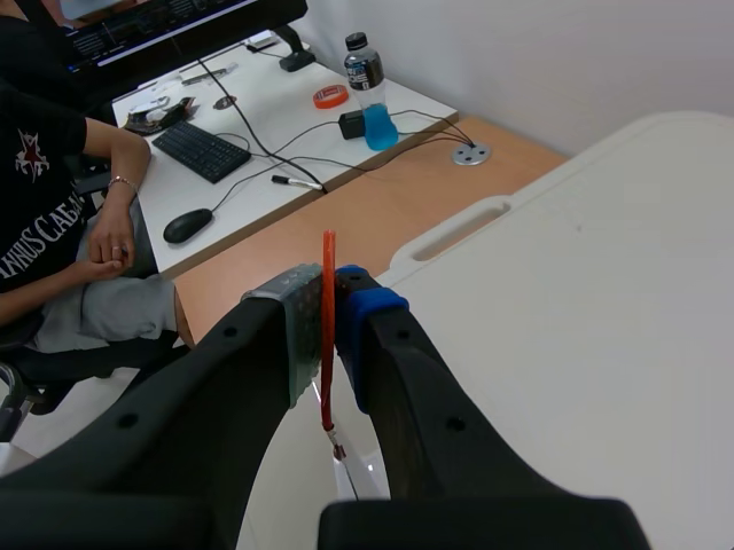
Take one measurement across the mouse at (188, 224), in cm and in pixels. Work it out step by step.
Actual size: about 10.5 cm
Opposite edges: (165, 240), (210, 210)
Size in pixels = sqrt((210 - 165)^2 + (240 - 210)^2) = 54 px
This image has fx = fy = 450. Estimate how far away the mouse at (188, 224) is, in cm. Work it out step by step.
Distance from the camera = focal length * actual size / size in pixels = 450 * 10.5 / 54 = 87.5 cm
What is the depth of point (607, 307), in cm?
31.6
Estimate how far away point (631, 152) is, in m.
0.417
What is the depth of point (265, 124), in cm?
116.6
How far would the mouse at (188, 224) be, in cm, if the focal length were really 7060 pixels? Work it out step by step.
Distance from the camera = focal length * actual size / size in pixels = 7060 * 10.5 / 54 = 1372.8 cm
